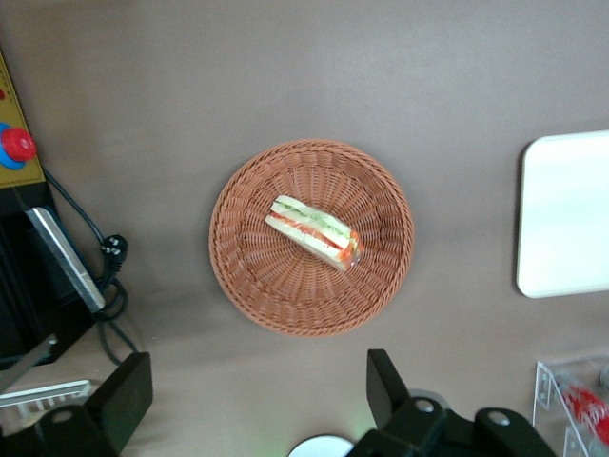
**From the camera's viewpoint, is point column 447, row 128 closer in than the basket at pixel column 311, row 238? Write 1 for yes and 0 for no.**
0

**Given 40 cm, is point column 438, row 356 nearer the camera than that? Write 1 for yes and 0 for no.**
0

**farther from camera: point column 131, row 47 than point column 262, row 351? Write 1 for yes and 0 for no.**
0

**Depth reading at point column 594, row 219? Report lengths in centimeters. Digits only.**
60.6

**Camera distance of point column 324, row 49? Report lengths in centimeters. Digits only.**
52.1

